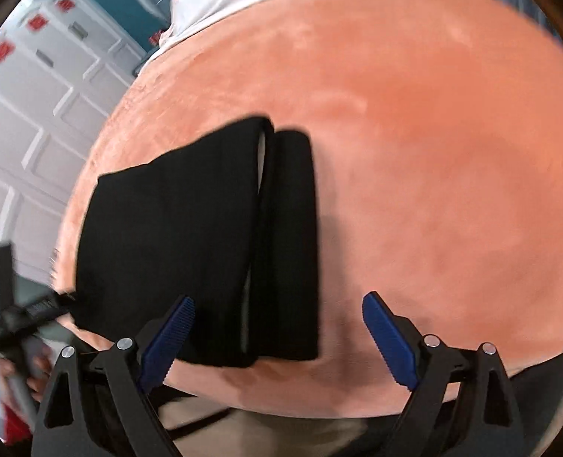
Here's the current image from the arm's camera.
How far from the camera would you say pixel x=271, y=384 is? I need it in cm. Roughly is fine. Answer: 14
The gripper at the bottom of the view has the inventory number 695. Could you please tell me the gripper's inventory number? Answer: Number 695
Depth to pixel x=184, y=127, please. I need it in cm. Roughly is fine. Answer: 34
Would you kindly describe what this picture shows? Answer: A folded black cloth item lies on a peach-orange surface, with the two fingers of a gripper reaching in from the bottom of the view.
Pixel x=459, y=233 is it farther from camera than the orange bed blanket at x=428, y=175? Answer: nope
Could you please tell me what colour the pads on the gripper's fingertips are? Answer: The pads on the gripper's fingertips are blue.
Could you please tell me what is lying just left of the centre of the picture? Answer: A folded black cloth item
